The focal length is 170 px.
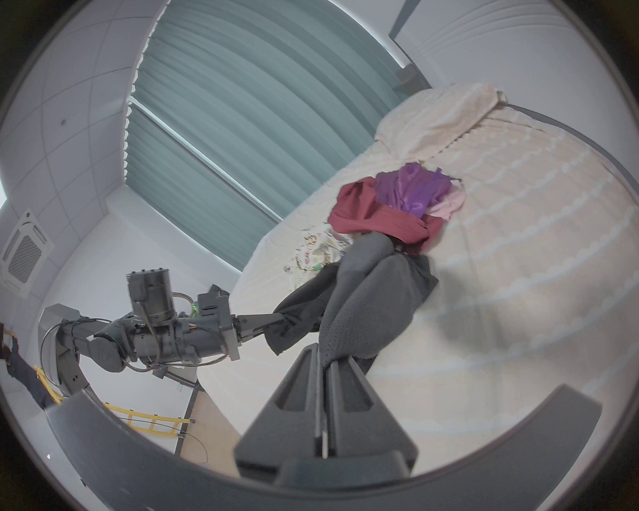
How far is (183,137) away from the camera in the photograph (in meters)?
1.307

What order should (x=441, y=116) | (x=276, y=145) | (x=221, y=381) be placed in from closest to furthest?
1. (x=441, y=116)
2. (x=221, y=381)
3. (x=276, y=145)

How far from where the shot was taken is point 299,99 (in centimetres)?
104.3

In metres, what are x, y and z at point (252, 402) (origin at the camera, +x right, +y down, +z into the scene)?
(-0.192, 0.422, 0.382)

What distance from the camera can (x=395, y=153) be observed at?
0.573m

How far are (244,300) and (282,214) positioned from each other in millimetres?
1176

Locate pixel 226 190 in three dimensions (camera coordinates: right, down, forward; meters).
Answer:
(-1.064, -0.745, 1.762)

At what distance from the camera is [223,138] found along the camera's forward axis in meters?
1.325

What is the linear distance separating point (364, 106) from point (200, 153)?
165.3 centimetres

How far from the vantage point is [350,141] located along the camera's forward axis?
1240 mm

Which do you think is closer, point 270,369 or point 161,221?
point 270,369

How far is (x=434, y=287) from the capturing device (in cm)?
24.0

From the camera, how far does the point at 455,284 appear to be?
0.719ft

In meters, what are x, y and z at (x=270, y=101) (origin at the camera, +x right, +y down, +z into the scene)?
(-0.388, -1.234, 1.064)

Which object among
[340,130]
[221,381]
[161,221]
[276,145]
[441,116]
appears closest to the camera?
[441,116]

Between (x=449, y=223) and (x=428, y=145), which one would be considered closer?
(x=449, y=223)

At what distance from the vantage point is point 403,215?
1.063 ft

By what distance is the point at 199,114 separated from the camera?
3.734ft

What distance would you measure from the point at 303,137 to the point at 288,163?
0.937 ft

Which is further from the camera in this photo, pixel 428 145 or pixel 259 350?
pixel 259 350

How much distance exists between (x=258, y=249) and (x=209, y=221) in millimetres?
1129

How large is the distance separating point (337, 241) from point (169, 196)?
9.172 ft

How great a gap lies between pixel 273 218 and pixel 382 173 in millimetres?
1666
